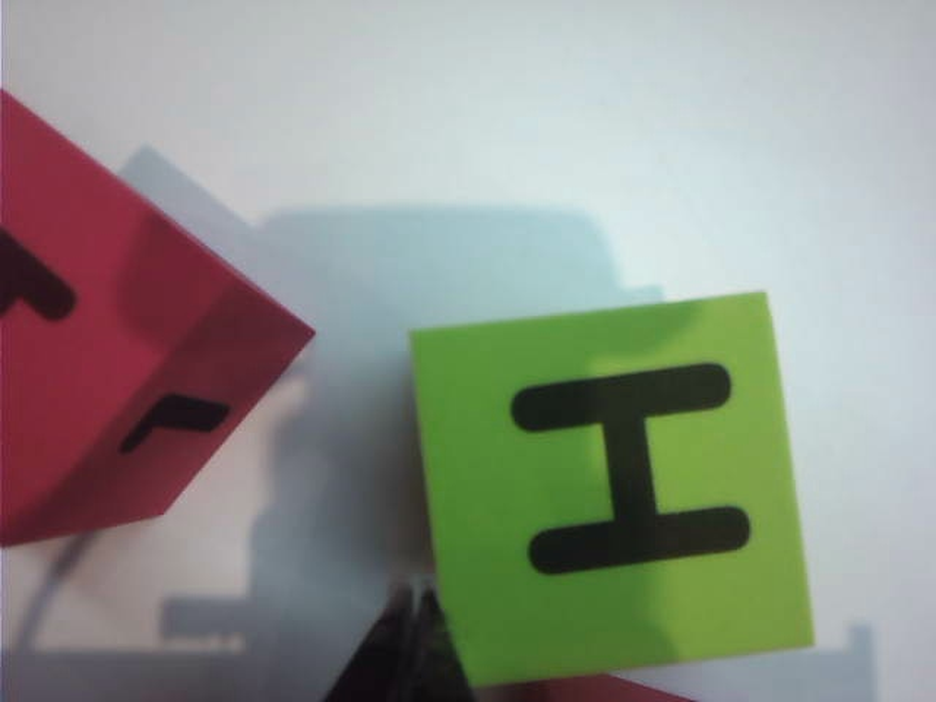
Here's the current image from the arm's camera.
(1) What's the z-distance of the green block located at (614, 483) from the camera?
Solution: Roughly 95 millimeters from the viewpoint.
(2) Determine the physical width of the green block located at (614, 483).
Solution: Roughly 52 millimeters.
